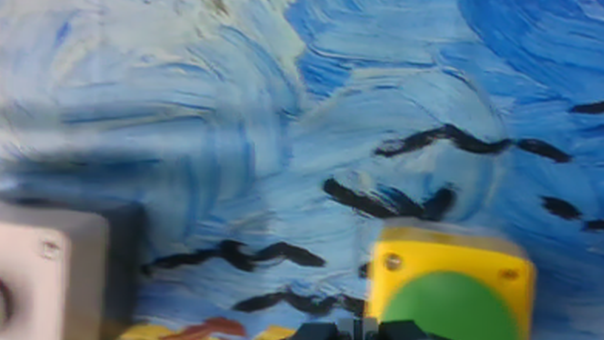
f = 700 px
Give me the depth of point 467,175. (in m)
about 0.359 metres
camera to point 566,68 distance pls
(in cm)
about 34.6 centimetres
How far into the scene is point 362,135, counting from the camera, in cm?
about 36.5 centimetres
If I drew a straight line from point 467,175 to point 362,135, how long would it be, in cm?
about 5.9 centimetres
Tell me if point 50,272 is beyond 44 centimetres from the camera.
nope
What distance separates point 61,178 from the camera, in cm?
about 39.2 centimetres
